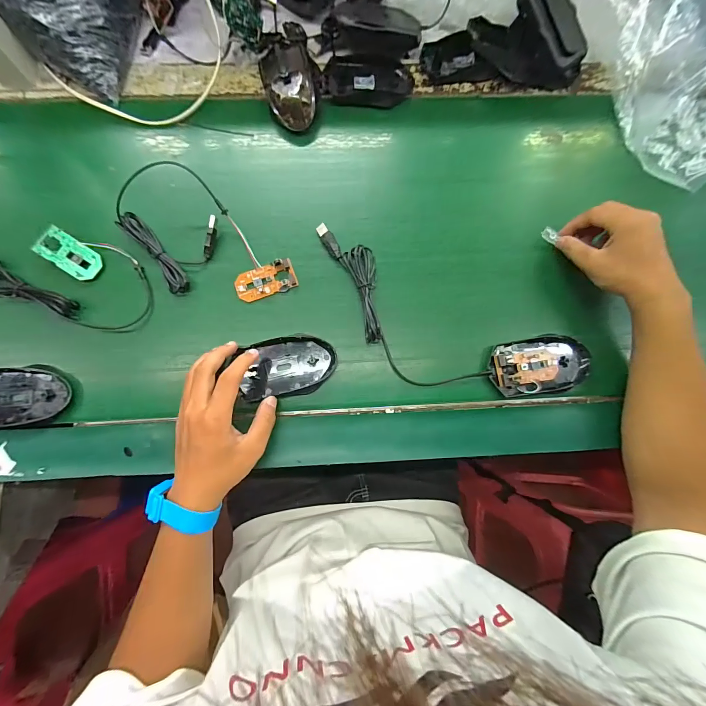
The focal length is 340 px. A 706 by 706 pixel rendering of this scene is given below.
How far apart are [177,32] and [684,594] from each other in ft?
2.651

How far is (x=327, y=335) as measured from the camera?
1.267 ft

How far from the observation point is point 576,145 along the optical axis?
44.1 cm

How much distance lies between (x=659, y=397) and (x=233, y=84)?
60.9cm

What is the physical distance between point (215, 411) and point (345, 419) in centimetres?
13.5

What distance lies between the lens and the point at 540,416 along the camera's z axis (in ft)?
1.239

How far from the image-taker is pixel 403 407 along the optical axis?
1.232ft

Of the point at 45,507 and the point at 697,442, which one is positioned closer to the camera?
the point at 697,442

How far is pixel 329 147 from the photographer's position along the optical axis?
426 millimetres

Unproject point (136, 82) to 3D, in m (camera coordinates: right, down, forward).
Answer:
(-0.275, -0.343, 0.429)

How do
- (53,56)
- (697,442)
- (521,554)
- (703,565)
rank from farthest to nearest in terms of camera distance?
(521,554), (53,56), (697,442), (703,565)

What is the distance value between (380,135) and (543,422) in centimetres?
40.0

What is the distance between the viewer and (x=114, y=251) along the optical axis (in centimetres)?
39.1

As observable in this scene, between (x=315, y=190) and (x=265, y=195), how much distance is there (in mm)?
62

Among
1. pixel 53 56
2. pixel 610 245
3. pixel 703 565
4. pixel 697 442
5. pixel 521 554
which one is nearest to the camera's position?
pixel 703 565

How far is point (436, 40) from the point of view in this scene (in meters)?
0.443

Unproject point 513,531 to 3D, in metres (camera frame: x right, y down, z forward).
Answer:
(0.364, 0.406, 0.767)

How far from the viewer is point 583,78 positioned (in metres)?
0.456

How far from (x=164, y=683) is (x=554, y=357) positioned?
1.626 feet

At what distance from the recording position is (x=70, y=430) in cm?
36.2

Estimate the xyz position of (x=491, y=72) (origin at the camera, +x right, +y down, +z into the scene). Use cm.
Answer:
(18.7, -37.7, 45.5)

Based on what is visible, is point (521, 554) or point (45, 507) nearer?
point (45, 507)

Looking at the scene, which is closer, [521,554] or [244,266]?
[244,266]
